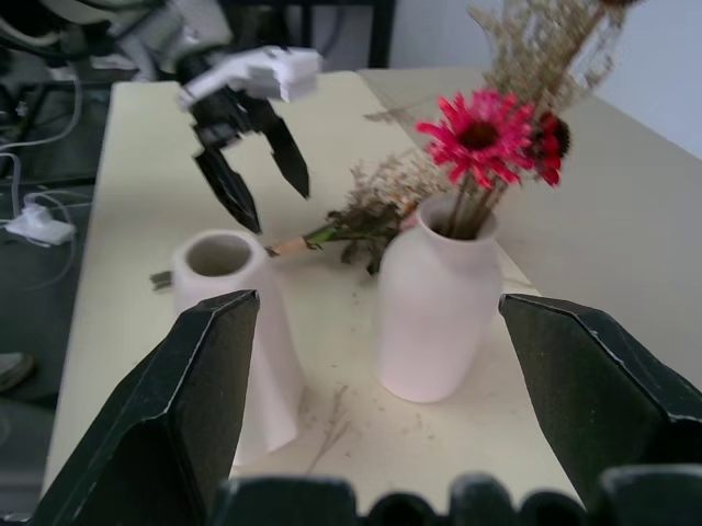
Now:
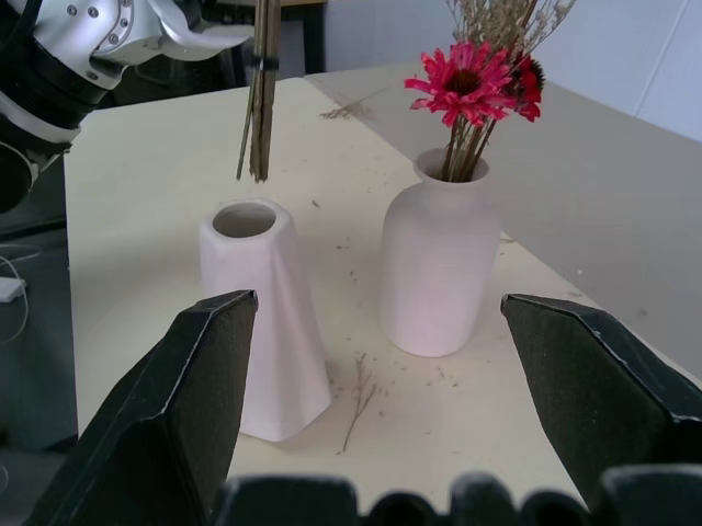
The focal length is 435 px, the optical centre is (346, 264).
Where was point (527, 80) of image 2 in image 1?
[549, 144]
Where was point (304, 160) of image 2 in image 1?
[336, 164]
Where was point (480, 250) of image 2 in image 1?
[476, 310]
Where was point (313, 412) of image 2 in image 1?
[277, 442]
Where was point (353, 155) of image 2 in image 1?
[387, 165]
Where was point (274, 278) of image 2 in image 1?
hidden
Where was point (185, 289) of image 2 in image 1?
hidden
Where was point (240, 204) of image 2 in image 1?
[219, 236]
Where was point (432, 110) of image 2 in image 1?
[439, 162]
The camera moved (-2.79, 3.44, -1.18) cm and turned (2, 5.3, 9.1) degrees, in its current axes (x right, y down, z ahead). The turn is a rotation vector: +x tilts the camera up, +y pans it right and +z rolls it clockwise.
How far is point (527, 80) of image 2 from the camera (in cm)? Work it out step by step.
In image 1: (549, 144)
Lens distortion: small
Corrected for the turn = (549, 144) rotated by (-2, -5.3, -9.1) degrees = (481, 138)
Shift in y = 138 − 80 = 58 px
Pixels from centre = 138 − 264 = -126 px
Depth = (focal length × move down − pixels from centre × move ahead) ÷ shift = (435 × 3.44 − (-126) × (-1.18)) ÷ 58 = (1496.4 − 148.68) ÷ 58 = 1347.72 ÷ 58 = 23.2 cm
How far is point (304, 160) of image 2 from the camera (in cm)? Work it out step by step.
In image 1: (336, 164)
Lens distortion: small
Corrected for the turn = (336, 164) rotated by (-2, -5.3, -9.1) degrees = (281, 185)
Shift in y = 185 − 160 = 25 px
Pixels from centre = 185 − 264 = -79 px
Depth = (focal length × move down − pixels from centre × move ahead) ÷ shift = (435 × 3.44 − (-79) × (-1.18)) ÷ 25 = (1496.4 − 93.22) ÷ 25 = 1403.18 ÷ 25 = 56.1 cm
